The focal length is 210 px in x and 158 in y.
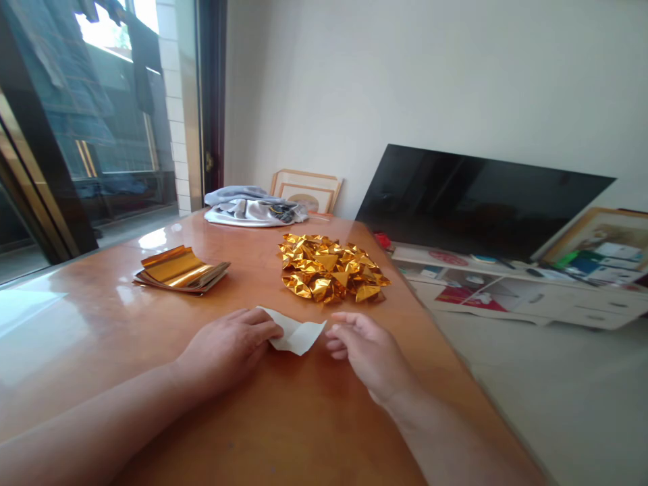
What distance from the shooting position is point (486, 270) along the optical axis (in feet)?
5.195

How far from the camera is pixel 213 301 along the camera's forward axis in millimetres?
375

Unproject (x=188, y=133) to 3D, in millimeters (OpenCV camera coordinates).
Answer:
(-732, -783, 1101)

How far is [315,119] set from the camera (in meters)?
1.368

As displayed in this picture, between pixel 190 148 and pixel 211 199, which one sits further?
pixel 190 148

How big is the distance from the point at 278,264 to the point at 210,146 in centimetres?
113.2

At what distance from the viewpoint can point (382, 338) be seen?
26.8cm

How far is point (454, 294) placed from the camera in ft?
6.136

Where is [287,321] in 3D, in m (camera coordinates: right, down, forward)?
(-0.067, 0.187, 0.372)

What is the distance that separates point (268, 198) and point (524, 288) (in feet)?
6.280

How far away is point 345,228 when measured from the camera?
150.4cm

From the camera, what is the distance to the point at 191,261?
17.47 inches

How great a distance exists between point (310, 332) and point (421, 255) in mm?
1448

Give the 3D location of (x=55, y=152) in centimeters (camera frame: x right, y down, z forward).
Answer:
(-67.4, -30.2, 46.5)

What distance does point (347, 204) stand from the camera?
154.9cm

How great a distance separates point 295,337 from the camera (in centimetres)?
31.2

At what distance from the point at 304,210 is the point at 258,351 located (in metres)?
0.984

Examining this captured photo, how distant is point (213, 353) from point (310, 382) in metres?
0.175

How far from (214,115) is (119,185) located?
26.95 inches
